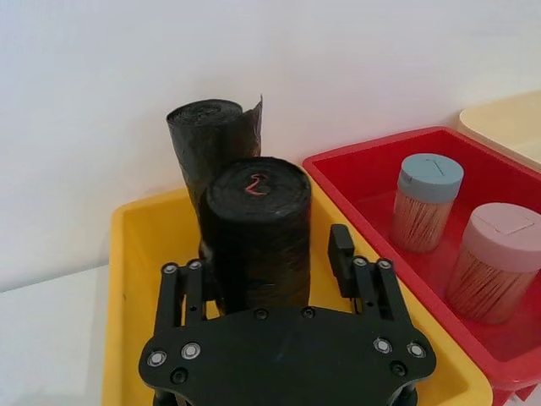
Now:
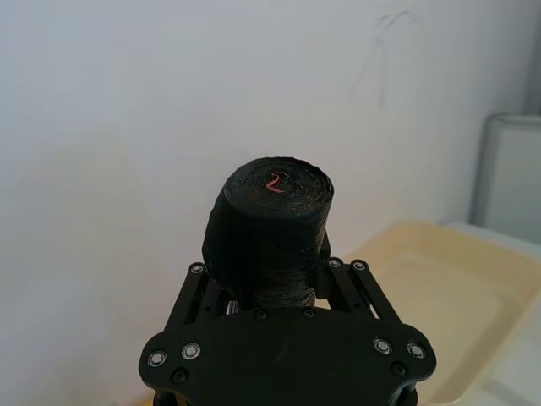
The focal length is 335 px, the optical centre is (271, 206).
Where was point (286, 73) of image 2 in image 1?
out of view
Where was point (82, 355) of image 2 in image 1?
[211, 82]
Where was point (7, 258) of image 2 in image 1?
out of view
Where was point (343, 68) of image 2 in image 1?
out of view
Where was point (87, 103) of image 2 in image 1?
out of view
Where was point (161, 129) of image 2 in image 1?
out of view
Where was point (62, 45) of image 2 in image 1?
out of view
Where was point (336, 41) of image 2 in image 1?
out of view
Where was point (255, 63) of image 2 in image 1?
out of view
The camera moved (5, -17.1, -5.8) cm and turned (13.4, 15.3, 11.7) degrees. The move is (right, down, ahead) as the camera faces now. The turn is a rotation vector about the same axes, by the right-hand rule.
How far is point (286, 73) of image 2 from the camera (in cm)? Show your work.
Same point in image 1: out of view, so can't triangulate
Depth ≈ 39.7 cm
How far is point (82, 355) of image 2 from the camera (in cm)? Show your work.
Same point in image 1: (211, 82)
Lens distortion: small
Corrected for the turn = (211, 82) rotated by (-13.4, -15.3, -11.7) degrees = (100, 182)
Disparity in y = 182 - 355 = -173 px
Pixels from centre = 182 - 206 = -24 px
Depth = (focal length · move down - pixels from centre · move ahead) / disparity = (335 · (-17.1) - (-24) · (-5.8)) / (-173) = (-5728.5 - 139.2) / (-173) = -5867.7 / (-173) = 33.9 cm
